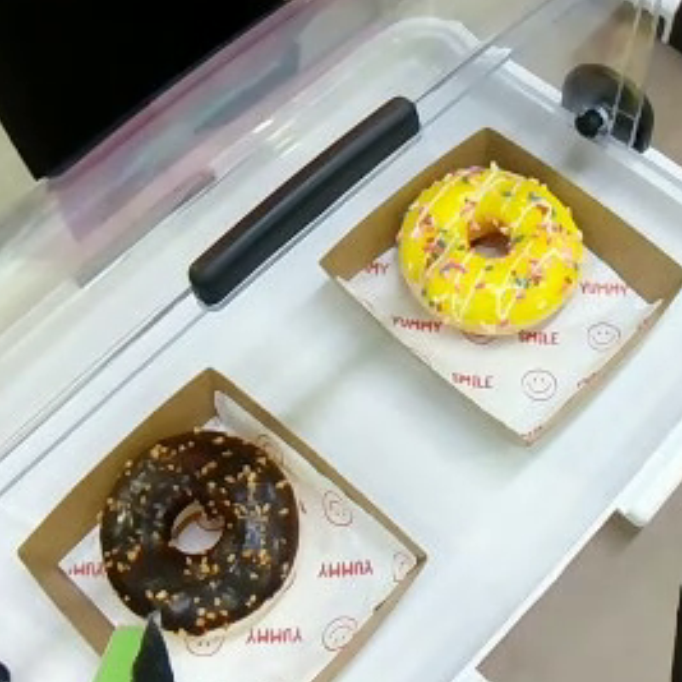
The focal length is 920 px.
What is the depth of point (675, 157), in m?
0.531
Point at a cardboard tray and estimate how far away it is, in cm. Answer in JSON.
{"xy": [185, 412], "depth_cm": 43.4}
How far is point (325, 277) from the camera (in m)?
0.492
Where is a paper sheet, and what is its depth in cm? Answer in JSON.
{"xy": [241, 673], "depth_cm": 39.6}
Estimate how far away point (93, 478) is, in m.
0.416
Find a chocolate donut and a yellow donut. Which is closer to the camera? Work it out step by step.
Chocolate donut: pixel (208, 591), depth ≈ 38.3 cm
Yellow donut: pixel (481, 292), depth ≈ 45.0 cm
Compare the depths: 38.3 < 45.0
Answer: chocolate donut
